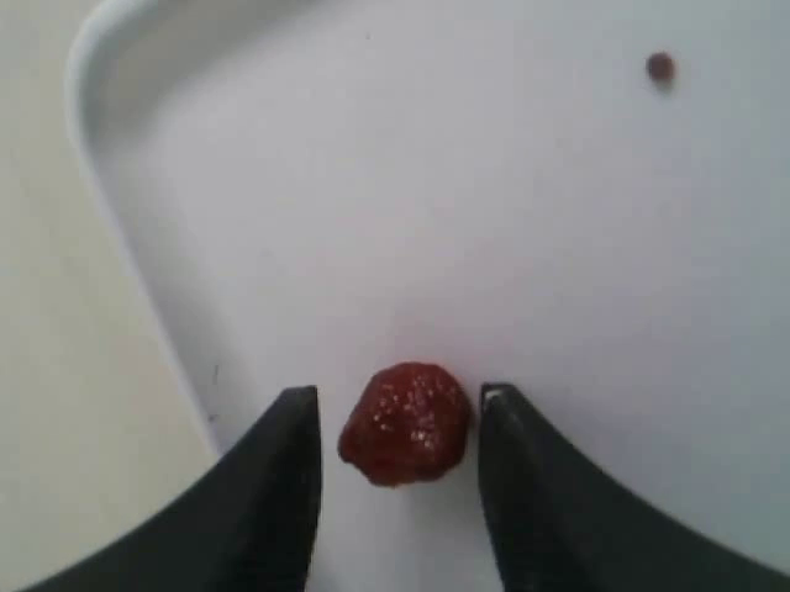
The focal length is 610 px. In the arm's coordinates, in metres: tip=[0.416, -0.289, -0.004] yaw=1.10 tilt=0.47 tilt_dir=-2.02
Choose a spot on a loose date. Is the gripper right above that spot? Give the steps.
Loose date: pixel (406, 423)
Spot straight below the gripper: (405, 425)
Gap right in the image ~ 0.000 m
Gap up in the image ~ 0.000 m
Image right, in the arm's axes = (cos(yaw), sin(yaw)) = (cos(1.10), sin(1.10)) = (0.454, 0.891)
Image up, in the arm's axes = (-sin(yaw), cos(yaw)) = (-0.891, 0.454)
Move = gap right * image right + gap up * image up = 0.000 * (0.454, 0.891) + 0.000 * (-0.891, 0.454) = (0.000, 0.000) m
Goal = tip + move = (0.416, -0.289) + (0.000, 0.000) = (0.416, -0.289) m
Distance to move = sqrt(0.000**2 + 0.000**2) = 0.000 m
Lined up (within 0.02 m)? 0.000 < 0.02, so yes
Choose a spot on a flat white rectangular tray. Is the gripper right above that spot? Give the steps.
Flat white rectangular tray: pixel (309, 185)
Spot straight below the gripper: (405, 425)
Gap right in the image ~ -0.031 m
Gap up in the image ~ 0.043 m
Image right, in the arm's axes = (cos(yaw), sin(yaw)) = (cos(1.10), sin(1.10)) = (0.454, 0.891)
Image up, in the arm's axes = (-sin(yaw), cos(yaw)) = (-0.891, 0.454)
Move = gap right * image right + gap up * image up = -0.031 * (0.454, 0.891) + 0.043 * (-0.891, 0.454) = (-0.052, -0.008) m
Goal = tip + move = (0.416, -0.289) + (-0.052, -0.008) = (0.364, -0.297) m
Distance to move = sqrt((-0.052)**2 + (-0.008)**2) = 0.053 m
Lined up (within 0.02 m)? 0.053 >= 0.02, so no
